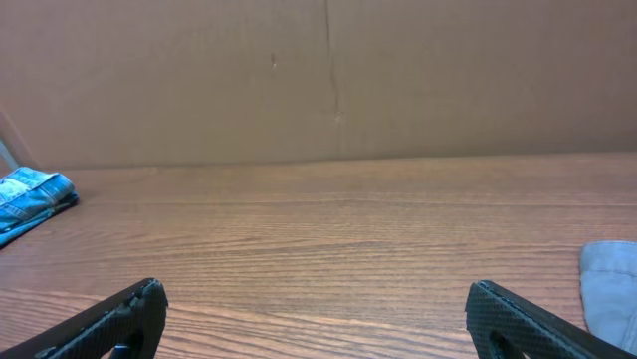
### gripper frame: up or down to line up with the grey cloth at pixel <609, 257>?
Down

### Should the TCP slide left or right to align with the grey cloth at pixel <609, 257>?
right

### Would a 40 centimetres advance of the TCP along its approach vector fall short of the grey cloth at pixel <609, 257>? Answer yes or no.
No

